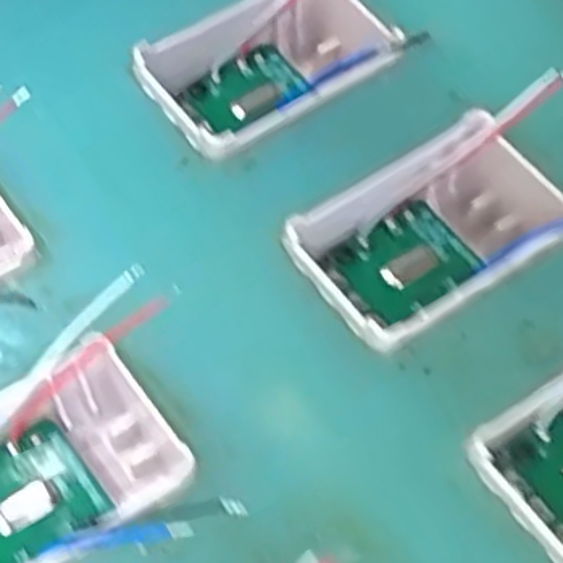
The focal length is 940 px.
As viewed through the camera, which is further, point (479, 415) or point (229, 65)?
point (229, 65)

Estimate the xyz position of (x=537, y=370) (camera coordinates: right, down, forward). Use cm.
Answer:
(2.8, 1.0, 10.5)

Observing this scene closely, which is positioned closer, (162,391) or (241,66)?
(162,391)

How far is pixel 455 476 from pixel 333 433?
0.53 inches

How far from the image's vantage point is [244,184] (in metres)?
0.116

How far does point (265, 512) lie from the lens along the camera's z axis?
0.308 ft

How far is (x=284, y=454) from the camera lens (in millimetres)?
98

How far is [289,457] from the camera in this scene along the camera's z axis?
0.098m

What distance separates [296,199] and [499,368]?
1.22 inches

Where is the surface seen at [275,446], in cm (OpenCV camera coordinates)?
(-0.1, 1.7, 9.8)

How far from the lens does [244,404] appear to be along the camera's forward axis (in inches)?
3.97

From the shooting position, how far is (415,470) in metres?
0.099

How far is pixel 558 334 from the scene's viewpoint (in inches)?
4.23

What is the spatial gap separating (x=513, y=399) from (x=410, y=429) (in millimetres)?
12

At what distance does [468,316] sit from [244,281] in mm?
25

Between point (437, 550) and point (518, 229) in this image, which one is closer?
point (437, 550)

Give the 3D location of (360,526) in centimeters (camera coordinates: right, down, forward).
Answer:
(0.8, 2.5, 9.4)

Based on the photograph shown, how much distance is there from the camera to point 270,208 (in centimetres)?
11.4

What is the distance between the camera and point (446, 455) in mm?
100

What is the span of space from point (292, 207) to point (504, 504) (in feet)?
0.137

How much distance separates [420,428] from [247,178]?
0.122ft
